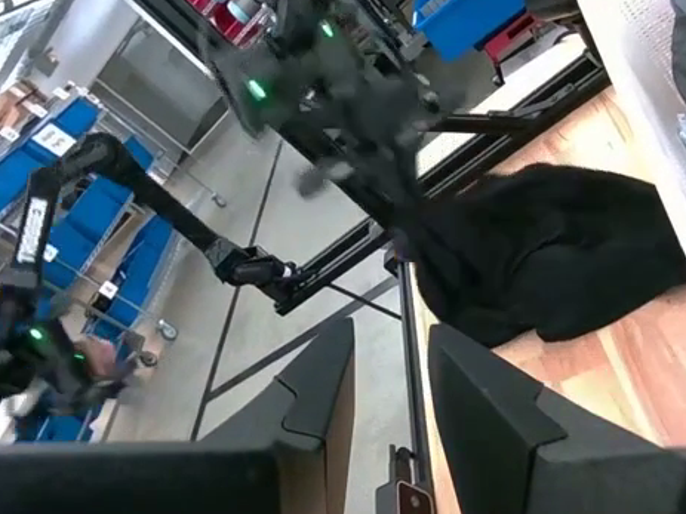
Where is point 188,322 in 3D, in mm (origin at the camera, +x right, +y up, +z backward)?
(-1142, -484, -3554)

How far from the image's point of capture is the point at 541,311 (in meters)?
0.44

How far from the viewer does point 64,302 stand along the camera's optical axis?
3.27 m

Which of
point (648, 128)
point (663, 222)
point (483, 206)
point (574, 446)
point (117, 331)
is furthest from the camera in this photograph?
point (117, 331)

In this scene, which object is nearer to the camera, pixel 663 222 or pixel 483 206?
pixel 663 222

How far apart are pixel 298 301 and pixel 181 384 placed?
95.54 inches

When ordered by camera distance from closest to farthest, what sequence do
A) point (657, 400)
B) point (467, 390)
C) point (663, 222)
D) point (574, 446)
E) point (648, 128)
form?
point (574, 446) < point (467, 390) < point (648, 128) < point (657, 400) < point (663, 222)

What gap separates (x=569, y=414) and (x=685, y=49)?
32.3cm

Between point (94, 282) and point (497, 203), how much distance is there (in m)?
3.53

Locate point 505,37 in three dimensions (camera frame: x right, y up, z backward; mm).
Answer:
(667, 898, -1947)

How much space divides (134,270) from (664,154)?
4103mm

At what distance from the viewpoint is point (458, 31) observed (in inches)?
72.33

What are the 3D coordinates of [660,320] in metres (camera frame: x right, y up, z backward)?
(0.249, -0.050, -0.370)

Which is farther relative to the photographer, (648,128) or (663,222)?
(663,222)

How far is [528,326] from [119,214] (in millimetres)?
3888

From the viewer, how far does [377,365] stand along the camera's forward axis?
68.08 inches

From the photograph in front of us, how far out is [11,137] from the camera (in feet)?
11.20

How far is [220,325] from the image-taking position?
3.09 m

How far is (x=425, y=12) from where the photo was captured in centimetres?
189.1

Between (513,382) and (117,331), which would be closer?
(513,382)

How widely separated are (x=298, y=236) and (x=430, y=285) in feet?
7.96

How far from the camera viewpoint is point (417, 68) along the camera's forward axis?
8.480ft

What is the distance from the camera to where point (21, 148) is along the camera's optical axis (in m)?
3.33
